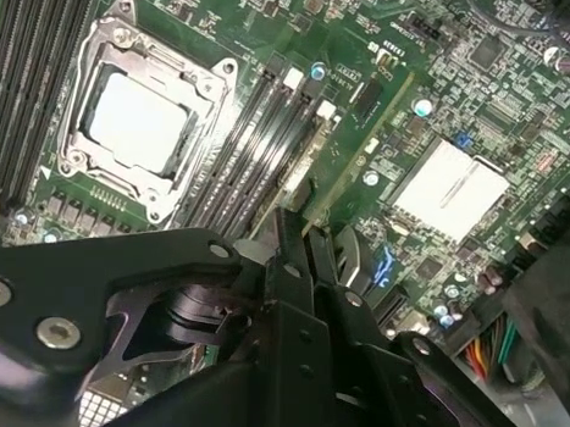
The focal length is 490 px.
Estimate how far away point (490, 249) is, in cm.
27.4
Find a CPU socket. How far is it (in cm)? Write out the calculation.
Position in the image: (147, 109)
Edge pixels: (77, 74), (209, 153)
Apparent size = sqrt((209 - 77)^2 + (153 - 74)^2) = 154 px
Actual size ≈ 7.7 cm
Distance from the camera = focal length * actual size / apparent size = 490 * 7.7 / 154 = 24.5 cm
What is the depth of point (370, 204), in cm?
26.8
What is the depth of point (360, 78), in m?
0.236
